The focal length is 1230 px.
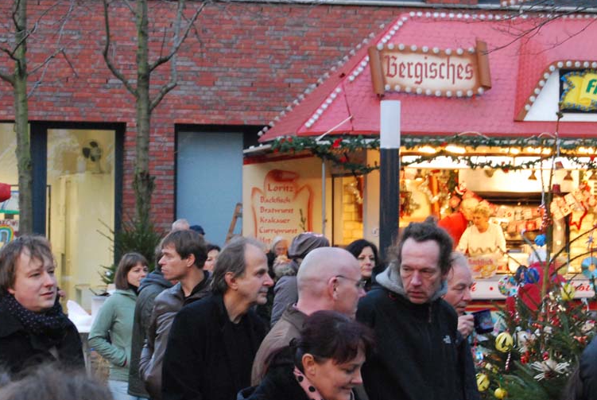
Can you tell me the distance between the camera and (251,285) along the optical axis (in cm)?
562

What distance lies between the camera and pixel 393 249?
18.2ft

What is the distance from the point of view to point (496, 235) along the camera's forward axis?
639 inches

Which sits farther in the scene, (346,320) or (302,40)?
(302,40)

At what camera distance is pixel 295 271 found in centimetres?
901

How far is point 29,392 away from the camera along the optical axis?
253cm

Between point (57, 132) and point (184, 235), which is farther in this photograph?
point (57, 132)

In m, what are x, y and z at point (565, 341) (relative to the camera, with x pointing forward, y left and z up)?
(8.38, -1.83, -0.97)

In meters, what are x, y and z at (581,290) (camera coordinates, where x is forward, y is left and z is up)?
(11.09, -2.57, -0.82)

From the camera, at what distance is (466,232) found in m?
16.2

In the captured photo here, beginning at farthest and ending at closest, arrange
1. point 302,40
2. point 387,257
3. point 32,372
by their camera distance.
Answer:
1. point 302,40
2. point 387,257
3. point 32,372

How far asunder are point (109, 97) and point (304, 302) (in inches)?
594

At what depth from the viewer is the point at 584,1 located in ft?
57.0

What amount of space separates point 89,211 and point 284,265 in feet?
31.4

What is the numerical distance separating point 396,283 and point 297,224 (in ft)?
41.5

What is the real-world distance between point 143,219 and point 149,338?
759 centimetres

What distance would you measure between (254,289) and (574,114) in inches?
453

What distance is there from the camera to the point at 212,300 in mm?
5665

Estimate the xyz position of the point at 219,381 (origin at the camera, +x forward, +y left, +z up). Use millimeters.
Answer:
(5535, 360, -821)

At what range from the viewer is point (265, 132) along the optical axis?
18.2 metres

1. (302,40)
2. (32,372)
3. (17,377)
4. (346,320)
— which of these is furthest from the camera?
(302,40)

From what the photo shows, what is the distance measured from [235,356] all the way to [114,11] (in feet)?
48.0

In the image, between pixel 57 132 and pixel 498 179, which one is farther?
pixel 57 132
